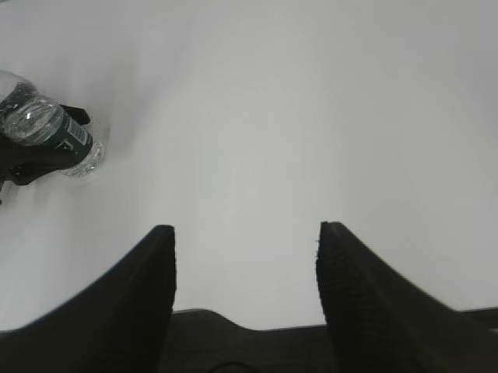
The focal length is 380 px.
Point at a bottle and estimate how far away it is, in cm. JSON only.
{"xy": [33, 120], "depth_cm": 37.6}
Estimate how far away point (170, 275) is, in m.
0.11
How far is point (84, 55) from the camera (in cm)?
54.7
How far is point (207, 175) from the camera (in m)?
0.42
